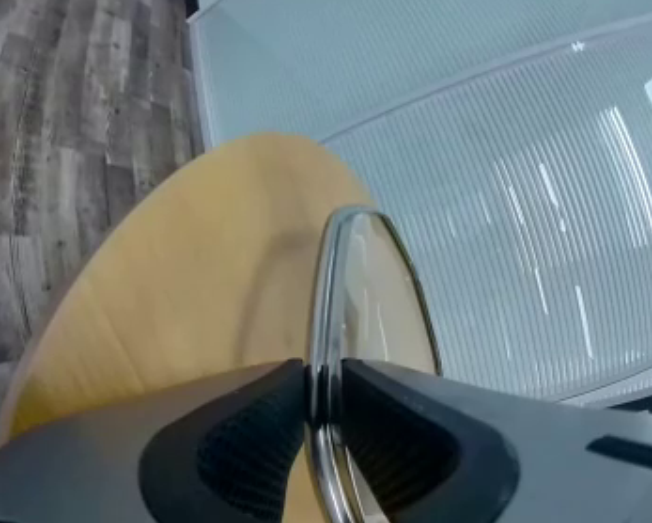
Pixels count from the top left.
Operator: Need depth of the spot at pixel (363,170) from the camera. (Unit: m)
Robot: 0.914 m
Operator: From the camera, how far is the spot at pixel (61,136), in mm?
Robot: 582 mm
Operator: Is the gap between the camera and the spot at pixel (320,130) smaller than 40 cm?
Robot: no
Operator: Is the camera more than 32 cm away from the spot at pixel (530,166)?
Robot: yes
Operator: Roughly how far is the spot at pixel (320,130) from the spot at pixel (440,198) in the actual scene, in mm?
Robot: 485 mm
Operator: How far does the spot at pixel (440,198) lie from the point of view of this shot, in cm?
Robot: 83.6 cm
